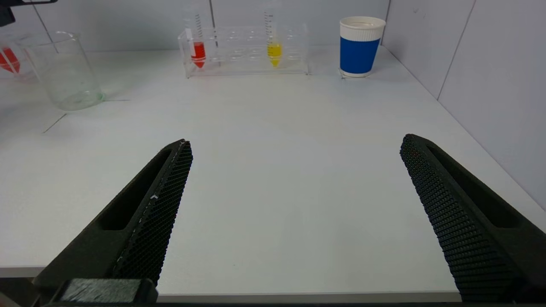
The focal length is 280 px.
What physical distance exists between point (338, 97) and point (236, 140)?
192mm

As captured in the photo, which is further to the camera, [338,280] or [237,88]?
[237,88]

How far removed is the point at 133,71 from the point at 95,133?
0.228 meters

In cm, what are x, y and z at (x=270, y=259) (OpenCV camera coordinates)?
(-0.4, 8.4, 23.0)

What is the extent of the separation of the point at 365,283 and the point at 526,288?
165 mm

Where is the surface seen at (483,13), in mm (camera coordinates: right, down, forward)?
(252, -173, 333)

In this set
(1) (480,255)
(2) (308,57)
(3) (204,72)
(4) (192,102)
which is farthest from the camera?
(2) (308,57)

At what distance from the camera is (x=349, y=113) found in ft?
1.349

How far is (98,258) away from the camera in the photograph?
6.7 centimetres

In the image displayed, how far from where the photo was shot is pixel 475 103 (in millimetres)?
352

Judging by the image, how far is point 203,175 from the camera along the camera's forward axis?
1.024 feet

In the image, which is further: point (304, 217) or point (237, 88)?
point (237, 88)

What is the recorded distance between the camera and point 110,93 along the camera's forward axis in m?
0.484

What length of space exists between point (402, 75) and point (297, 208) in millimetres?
385

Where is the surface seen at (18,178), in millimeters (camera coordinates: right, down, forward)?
(-294, 24, 315)

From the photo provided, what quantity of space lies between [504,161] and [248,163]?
0.290 meters

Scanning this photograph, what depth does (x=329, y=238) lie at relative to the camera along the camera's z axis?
9.60 inches

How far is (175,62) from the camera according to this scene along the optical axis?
60.0 centimetres

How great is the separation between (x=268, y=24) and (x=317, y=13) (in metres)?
0.148

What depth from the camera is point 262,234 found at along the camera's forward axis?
0.249 meters

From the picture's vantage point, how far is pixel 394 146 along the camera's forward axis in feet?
1.137

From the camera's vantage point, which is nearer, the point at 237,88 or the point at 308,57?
the point at 237,88

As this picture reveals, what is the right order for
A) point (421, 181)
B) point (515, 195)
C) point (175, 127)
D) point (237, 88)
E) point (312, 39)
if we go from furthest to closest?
point (312, 39)
point (237, 88)
point (175, 127)
point (515, 195)
point (421, 181)
